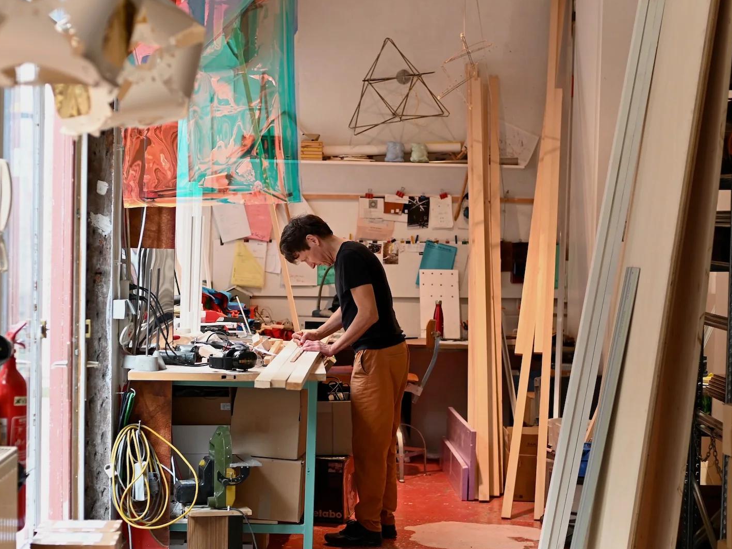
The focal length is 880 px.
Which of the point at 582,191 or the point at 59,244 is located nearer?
the point at 59,244

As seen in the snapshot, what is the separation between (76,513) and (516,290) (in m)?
3.76

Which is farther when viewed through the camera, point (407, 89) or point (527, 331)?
point (407, 89)

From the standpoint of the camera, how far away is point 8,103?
2.63m

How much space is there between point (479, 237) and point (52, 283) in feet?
9.86

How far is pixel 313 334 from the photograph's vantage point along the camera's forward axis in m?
4.77

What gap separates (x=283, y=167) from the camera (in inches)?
141

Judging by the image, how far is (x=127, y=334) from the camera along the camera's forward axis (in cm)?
362

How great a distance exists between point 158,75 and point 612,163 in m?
2.54

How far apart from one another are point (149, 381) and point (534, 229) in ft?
9.18

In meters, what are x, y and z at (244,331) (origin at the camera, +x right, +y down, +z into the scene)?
(-0.71, 0.33, 5.11)

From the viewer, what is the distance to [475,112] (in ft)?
18.9

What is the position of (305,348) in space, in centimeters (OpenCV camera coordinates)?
(-31, 38, 449)

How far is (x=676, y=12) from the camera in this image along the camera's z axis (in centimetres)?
331

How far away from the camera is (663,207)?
317 cm

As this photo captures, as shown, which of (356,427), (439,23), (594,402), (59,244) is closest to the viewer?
(59,244)

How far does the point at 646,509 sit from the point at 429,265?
3.16 meters

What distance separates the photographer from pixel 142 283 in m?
4.02

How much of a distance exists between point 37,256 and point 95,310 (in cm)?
38

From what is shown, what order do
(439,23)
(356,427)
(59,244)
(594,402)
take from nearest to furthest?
(59,244)
(356,427)
(594,402)
(439,23)

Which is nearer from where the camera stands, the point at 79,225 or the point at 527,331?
the point at 79,225

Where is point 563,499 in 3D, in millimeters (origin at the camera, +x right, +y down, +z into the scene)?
(779, 886, 3472)

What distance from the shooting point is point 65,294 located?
126 inches
